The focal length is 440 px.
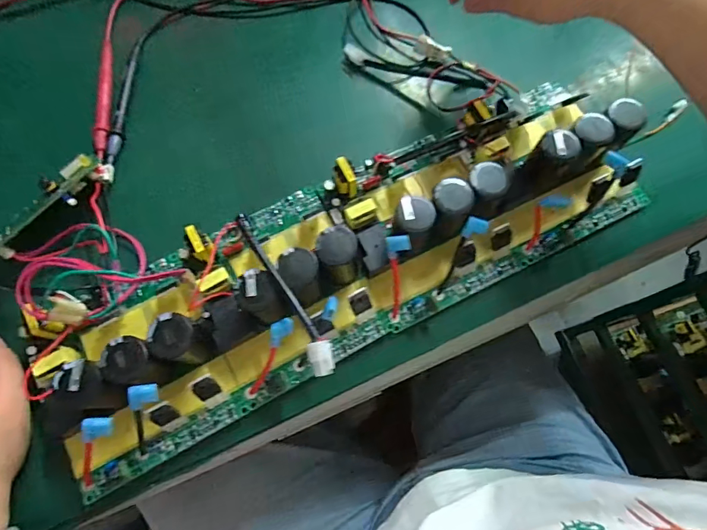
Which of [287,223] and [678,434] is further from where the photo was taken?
[678,434]

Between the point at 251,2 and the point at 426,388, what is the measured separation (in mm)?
491

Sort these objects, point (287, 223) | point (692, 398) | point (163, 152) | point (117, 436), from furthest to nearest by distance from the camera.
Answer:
point (692, 398) → point (163, 152) → point (287, 223) → point (117, 436)

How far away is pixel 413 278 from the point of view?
1.138ft

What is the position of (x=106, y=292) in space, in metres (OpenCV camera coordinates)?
(-0.190, 0.021, 0.335)

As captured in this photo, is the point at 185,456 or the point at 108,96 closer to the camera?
the point at 185,456

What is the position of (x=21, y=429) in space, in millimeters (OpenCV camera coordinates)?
(-230, 114, 302)

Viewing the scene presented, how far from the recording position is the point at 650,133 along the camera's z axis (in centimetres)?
39.7

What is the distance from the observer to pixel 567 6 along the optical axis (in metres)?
0.27

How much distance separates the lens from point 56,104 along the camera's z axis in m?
0.60

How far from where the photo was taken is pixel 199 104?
1.391ft

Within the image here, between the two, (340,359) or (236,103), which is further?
(236,103)

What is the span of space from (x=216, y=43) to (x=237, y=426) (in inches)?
13.84

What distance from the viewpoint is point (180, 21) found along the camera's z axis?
16.44 inches

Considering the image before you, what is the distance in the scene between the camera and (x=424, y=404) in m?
0.58

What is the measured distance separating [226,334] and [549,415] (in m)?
0.38

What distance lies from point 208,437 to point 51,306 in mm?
139

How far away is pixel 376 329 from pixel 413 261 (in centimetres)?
6.4

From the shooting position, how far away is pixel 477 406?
0.50 metres

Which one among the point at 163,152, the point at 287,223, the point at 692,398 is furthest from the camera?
the point at 692,398

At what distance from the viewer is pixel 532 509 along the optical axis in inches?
12.24

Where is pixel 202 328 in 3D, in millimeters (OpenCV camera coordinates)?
(-111, 47, 322)

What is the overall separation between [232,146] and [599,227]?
1.140 ft
